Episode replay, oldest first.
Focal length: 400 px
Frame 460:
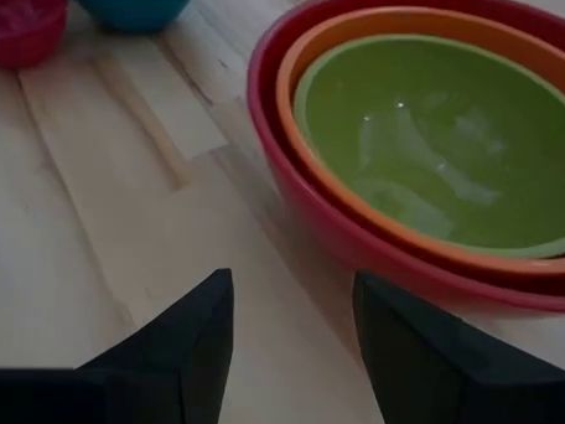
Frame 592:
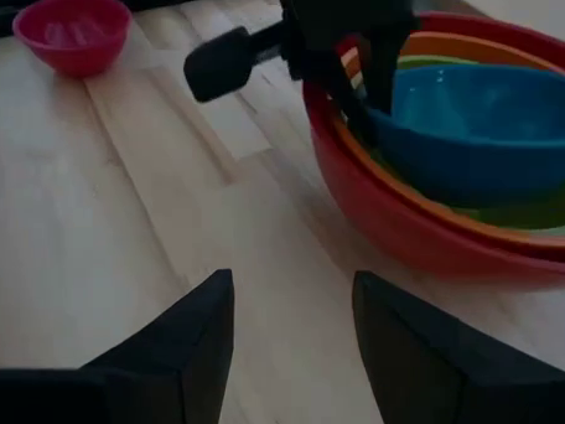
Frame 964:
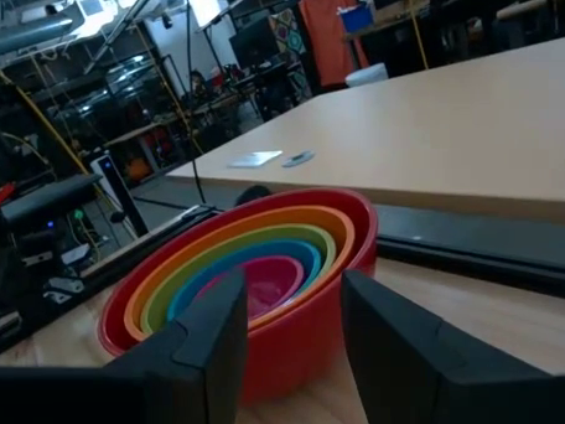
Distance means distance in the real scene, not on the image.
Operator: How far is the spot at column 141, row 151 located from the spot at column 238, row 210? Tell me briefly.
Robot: Around 206.1 inches, point to point.
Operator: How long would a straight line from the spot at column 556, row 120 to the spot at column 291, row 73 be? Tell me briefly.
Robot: Somewhere around 165.5 inches.
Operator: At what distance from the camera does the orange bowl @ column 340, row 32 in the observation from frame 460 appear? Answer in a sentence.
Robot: I'd say 11.2 inches.
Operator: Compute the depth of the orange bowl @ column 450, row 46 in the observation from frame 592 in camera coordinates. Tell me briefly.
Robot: Looks like 13.8 inches.
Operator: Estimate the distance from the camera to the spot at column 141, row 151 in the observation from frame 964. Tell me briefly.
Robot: About 208.7 inches from the camera.
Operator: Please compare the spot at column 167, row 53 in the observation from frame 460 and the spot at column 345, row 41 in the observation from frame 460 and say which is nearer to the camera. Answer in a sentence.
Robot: The spot at column 345, row 41 in the observation from frame 460 is nearer.
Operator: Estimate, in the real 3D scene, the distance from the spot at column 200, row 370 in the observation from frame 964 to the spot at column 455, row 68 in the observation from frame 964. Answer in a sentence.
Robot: That's roughly 48.2 inches.
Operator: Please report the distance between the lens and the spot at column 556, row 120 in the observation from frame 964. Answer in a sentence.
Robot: I'd say 22.2 inches.
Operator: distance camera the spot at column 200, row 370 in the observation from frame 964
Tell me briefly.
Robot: Looks like 2.2 inches.
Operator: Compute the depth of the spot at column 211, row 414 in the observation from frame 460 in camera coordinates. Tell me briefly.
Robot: 3.2 inches from the camera.
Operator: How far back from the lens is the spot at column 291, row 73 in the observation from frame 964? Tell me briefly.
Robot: 177.7 inches or so.
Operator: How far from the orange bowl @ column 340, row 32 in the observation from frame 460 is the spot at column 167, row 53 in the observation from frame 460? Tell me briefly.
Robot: approx 7.8 inches
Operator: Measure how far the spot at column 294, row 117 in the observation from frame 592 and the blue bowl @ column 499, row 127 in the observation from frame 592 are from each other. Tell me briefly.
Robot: Around 7.2 inches, point to point.
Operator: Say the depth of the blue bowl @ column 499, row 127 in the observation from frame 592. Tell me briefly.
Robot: Depth: 12.5 inches.
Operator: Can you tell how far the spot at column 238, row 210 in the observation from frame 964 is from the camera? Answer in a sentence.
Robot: The depth is 18.5 inches.
